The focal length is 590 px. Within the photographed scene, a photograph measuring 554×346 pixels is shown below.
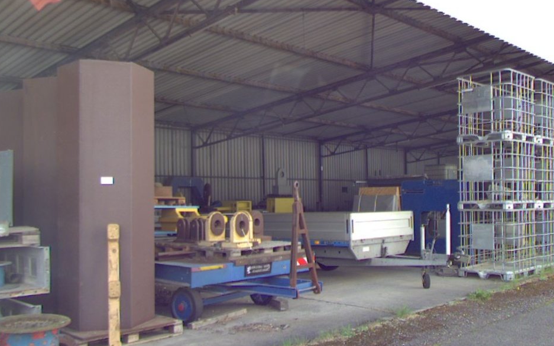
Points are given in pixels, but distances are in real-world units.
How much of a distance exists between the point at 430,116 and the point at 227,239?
60.5 feet

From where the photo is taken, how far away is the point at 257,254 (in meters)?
6.87

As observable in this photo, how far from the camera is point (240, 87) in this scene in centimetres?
1810

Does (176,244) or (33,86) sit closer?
(33,86)

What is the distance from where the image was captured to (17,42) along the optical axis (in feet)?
41.4

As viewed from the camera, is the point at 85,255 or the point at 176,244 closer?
the point at 85,255

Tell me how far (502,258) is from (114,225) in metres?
8.31

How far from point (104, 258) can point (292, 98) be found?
13.7 m

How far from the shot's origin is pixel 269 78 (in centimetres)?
1745

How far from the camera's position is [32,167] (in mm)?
6461

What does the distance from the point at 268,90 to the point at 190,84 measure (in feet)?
8.57

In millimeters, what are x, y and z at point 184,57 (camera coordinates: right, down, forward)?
(-2289, -2783, 14818)

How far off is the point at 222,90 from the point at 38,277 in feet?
44.3

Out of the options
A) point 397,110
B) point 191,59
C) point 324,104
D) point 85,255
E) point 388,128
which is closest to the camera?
point 85,255

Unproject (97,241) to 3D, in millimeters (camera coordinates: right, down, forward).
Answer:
(-1702, 626, 5612)

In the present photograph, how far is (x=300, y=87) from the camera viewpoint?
1871 cm

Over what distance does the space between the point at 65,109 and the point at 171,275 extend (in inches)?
79.0

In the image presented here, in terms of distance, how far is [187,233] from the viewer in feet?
25.6

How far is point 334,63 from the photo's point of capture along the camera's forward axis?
16450 millimetres

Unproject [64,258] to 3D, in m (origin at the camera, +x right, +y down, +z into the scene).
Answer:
(-2.09, 0.81, 5.81)

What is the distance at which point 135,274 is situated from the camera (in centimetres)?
576

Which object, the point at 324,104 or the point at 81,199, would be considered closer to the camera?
the point at 81,199

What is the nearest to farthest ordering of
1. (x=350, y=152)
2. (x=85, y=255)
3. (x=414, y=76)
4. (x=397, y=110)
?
1. (x=85, y=255)
2. (x=414, y=76)
3. (x=397, y=110)
4. (x=350, y=152)
